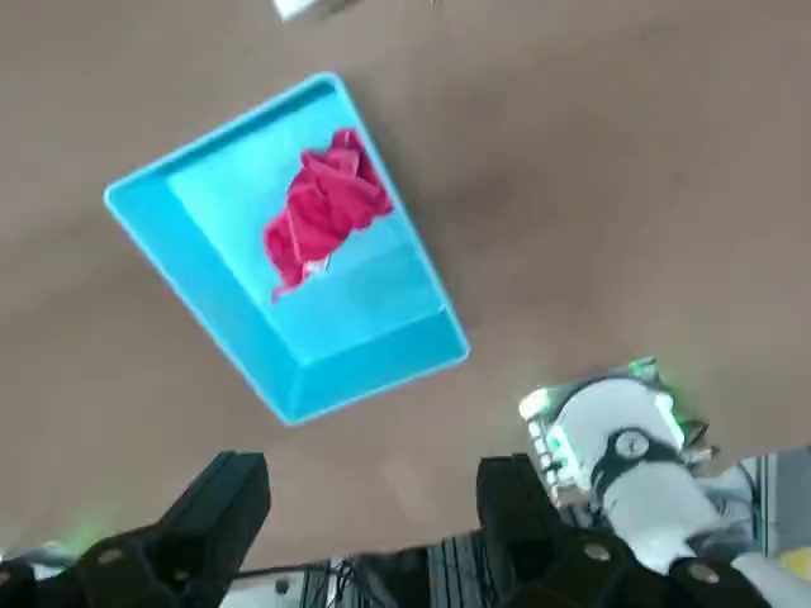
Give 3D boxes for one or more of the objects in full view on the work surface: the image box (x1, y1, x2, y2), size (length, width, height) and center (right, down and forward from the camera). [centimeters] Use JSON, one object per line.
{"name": "blue plastic tray", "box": [105, 73, 469, 424], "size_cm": [32.2, 24.0, 9.2], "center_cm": [-10.9, -4.5, 54.4]}

